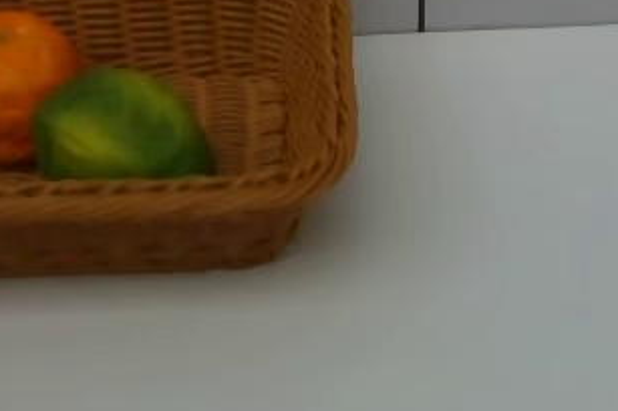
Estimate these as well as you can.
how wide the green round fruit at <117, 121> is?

6.8 centimetres

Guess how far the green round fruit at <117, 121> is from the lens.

50.6 centimetres

